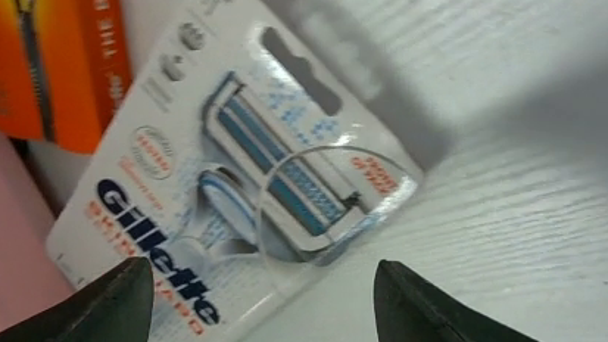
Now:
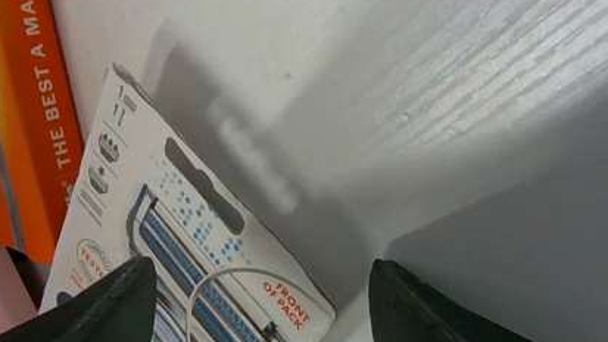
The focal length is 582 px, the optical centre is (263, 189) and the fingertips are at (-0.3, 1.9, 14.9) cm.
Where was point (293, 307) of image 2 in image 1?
[381, 177]
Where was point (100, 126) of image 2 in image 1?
[184, 15]
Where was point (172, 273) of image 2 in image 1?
[251, 154]
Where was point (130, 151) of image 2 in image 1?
[217, 39]
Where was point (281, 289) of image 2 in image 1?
[371, 162]
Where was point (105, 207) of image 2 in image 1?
[176, 94]
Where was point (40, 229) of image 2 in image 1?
[82, 119]
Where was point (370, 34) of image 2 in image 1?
out of view
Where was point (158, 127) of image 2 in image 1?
[257, 17]
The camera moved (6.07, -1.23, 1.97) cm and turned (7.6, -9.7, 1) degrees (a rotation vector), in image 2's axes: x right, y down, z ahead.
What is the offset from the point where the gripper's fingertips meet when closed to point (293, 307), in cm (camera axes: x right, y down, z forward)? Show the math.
In image 1: (381, 177)
Lens distortion: small
Corrected for the turn = (381, 177) rotated by (-7.6, 9.7, -1) degrees = (490, 253)
Disparity in x = 490 - 293 = 197 px
Pixels from centre = 490 - 263 = 227 px
Depth = (focal length * move right - pixels from centre * move ahead) / disparity = (582 * 6.07 - 227 * 1.97) / 197 = (3532.74 - 447.19) / 197 = 3085.55 / 197 = 15.7 cm
Right of the camera = (x - centre x) * depth / focal length = (293 - 263) * 15.7 / 582 = 0.8 cm
Down from the camera = (y - centre y) * depth / focal length = (307 - 189) * 15.7 / 582 = 3.2 cm
Offset = (right, down, depth) - fingertips = (0.8, 3.2, 15.7) - (-0.3, 1.9, 14.9) = (1.1, 1.3, 0.8) cm
Between the fingers? maybe
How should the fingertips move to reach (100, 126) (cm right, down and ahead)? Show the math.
In image 1: (184, 15)
Lens distortion: small
Corrected for the turn = (184, 15) rotated by (-7.6, 9.7, -1) degrees = (282, 98)
Disparity in x = 282 - 100 = 182 px
Pixels from centre = 282 - 263 = 19 px
Depth = (focal length * move right - pixels from centre * move ahead) / disparity = (582 * 6.07 - 19 * 1.97) / 182 = (3532.74 - 37.43) / 182 = 3495.31 / 182 = 19.2 cm
Right of the camera = (x - centre x) * depth / focal length = (100 - 263) * 19.2 / 582 = -5.4 cm
Down from the camera = (y - centre y) * depth / focal length = (126 - 189) * 19.2 / 582 = -2.1 cm
Offset = (right, down, depth) - fingertips = (-5.4, -2.1, 19.2) - (-0.3, 1.9, 14.9) = (-5.1, -4.0, 4.3) cm
Between the fingers? no
